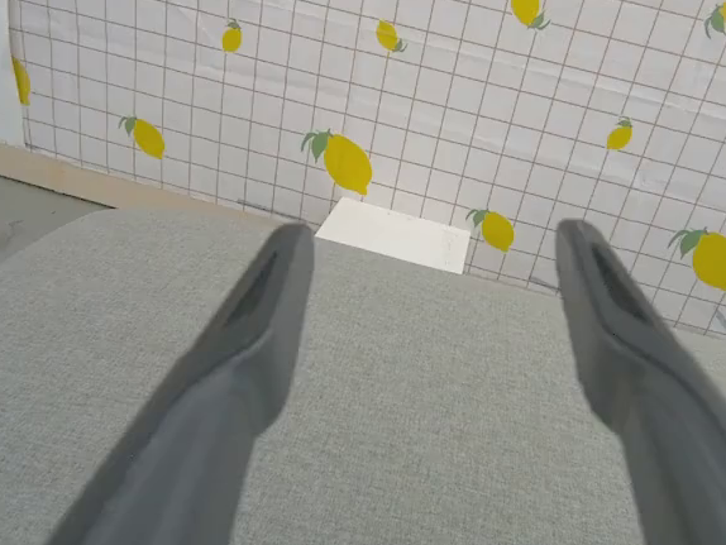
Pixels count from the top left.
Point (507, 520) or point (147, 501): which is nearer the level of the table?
point (507, 520)
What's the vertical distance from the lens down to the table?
9.5 inches
